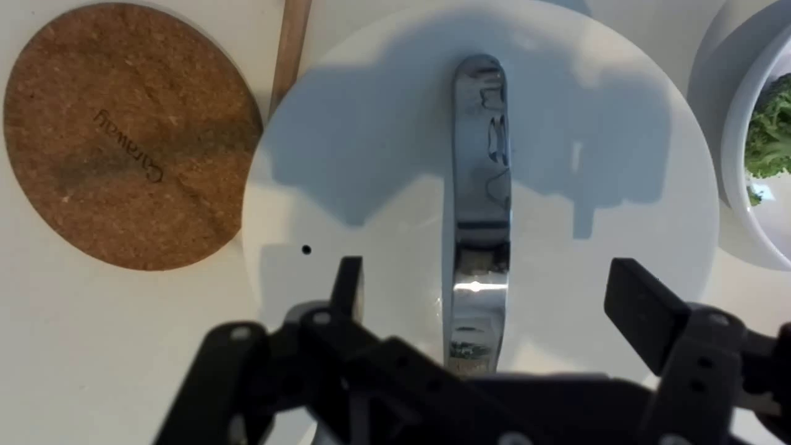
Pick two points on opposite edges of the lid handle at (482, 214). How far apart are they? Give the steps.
Physical size ≈ 2.1 cm
Edges: (453, 214), (509, 214)
Size in the image = 509 - 453 = 56 px
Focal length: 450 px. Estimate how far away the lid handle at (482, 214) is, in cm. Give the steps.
Distance = focal length × physical size / size in the image = 450 × 2.1 / 56 = 16.9 cm
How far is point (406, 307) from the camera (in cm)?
20.7
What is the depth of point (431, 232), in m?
0.197
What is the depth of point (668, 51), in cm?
28.7
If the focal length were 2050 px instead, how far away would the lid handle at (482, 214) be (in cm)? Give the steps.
Distance = focal length × physical size / size in the image = 2050 × 2.1 / 56 = 76.9 cm
